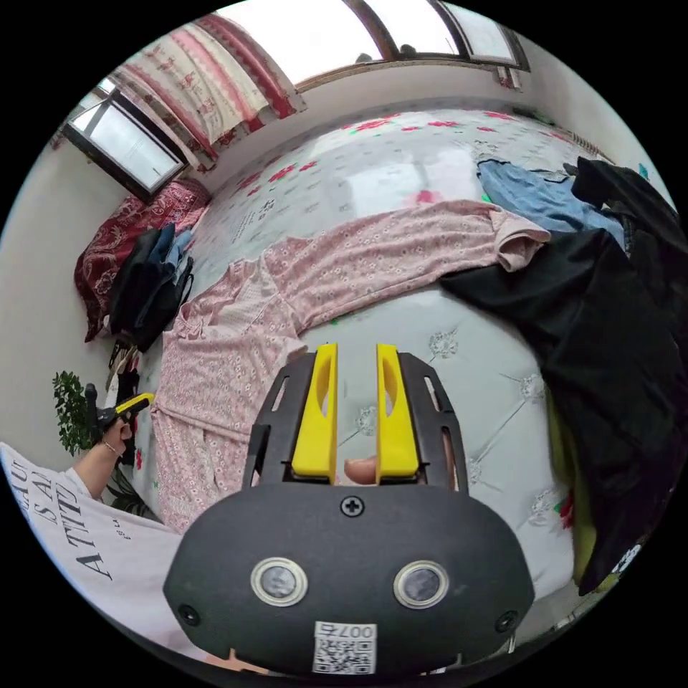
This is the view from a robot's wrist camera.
Q1. How far does the camera sit from the point at 334,315? (Unit: millimeters)
A1. 277 mm

Q2. Need to know the nearer one: the point at 494,302 or the point at 372,228.
A2. The point at 494,302

Q3. Let me know the depth of the point at 297,259. (Unit: millimeters)
A3. 337 mm

Q4. Please verify whether the lens is less than 200 mm from the point at 386,256. (Y/N)
A4. N

Q5. Report the depth value at the point at 350,347. (Unit: millimeters)
A5. 256 mm

Q6. Quick one: depth of the point at 259,400? (Unit: millimeters)
A6. 273 mm

Q7. What is the true 3D distance from the point at 259,400 to the point at 372,228? (Unit: millimeters)
A7. 339 mm

